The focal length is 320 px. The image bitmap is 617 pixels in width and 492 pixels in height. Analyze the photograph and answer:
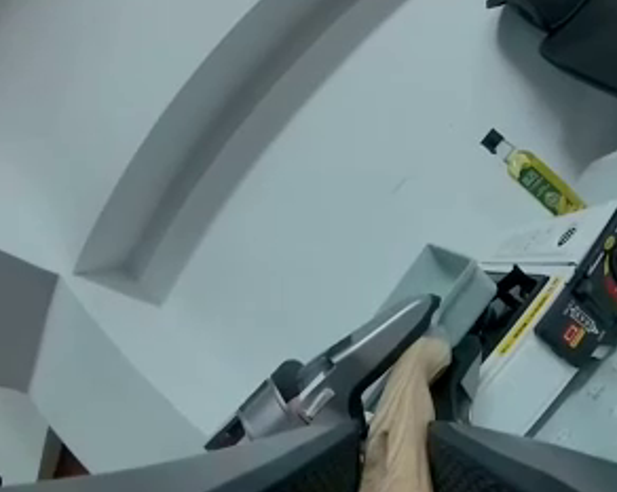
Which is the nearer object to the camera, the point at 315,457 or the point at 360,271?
the point at 315,457

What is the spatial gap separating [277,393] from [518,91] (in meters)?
0.75

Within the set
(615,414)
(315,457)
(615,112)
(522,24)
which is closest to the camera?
(315,457)

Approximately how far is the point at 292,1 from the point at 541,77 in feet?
1.90

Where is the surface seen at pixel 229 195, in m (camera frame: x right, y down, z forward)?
(-0.180, -0.114, 0.739)

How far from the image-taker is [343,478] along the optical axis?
0.09 metres

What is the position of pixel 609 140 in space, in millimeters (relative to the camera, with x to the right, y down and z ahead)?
(662, -264, 506)

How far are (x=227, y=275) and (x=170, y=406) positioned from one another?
11.80 inches

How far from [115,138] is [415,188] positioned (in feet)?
2.08

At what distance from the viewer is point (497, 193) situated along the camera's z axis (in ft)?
1.91

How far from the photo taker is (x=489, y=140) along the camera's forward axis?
17.22 inches

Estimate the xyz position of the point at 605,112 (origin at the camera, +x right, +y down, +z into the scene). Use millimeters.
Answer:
(658, -333, 509)

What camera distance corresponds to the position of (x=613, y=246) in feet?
0.55

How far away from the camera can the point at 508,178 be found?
0.57 m

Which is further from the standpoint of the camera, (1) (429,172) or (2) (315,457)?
(1) (429,172)

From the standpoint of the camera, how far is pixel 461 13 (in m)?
0.61

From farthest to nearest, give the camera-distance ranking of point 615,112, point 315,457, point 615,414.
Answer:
point 615,112
point 615,414
point 315,457

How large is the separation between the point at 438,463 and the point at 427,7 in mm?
872

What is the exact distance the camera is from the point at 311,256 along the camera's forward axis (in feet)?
2.24

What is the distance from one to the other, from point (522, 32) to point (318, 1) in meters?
0.49

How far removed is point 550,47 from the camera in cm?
42.1

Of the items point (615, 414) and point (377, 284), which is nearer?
point (615, 414)

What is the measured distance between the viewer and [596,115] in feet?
1.69
